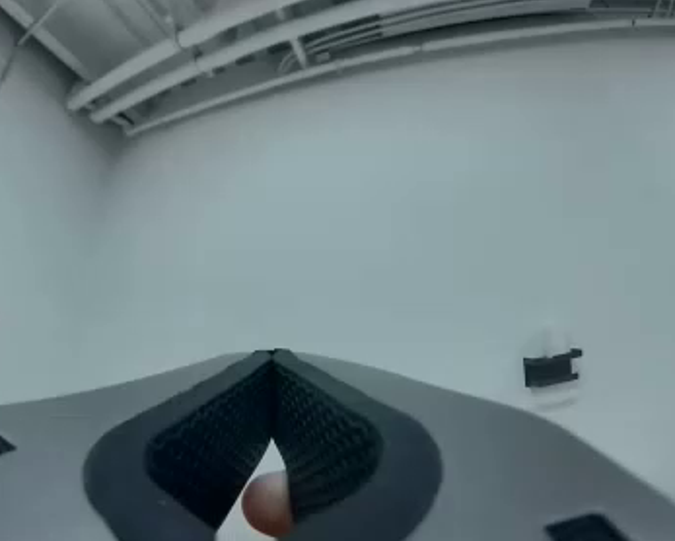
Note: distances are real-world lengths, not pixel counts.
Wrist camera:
How far is point 479,189 from point 111,181? No need to be exact. -> 2.1 m.
Tell me how far into the scene point 479,189 sits, measured from the camera. No need to be exact. -> 1.1 m.
Estimate the distance between the camera and point 156,287. No need to be exact. -> 1.3 m.
Estimate how far point 253,94 lies from point 123,290 in the physical scene. No need to be exact. -> 1.3 m.
Which of the two, point 111,181 or point 59,304, is further from the camera? -> Point 111,181.
How far away from the viewer does point 442,197 sit? No need to be exact. -> 1.1 m.
I'm wondering how far point 59,304 is from point 442,197. No need to be exact. -> 2.0 m.
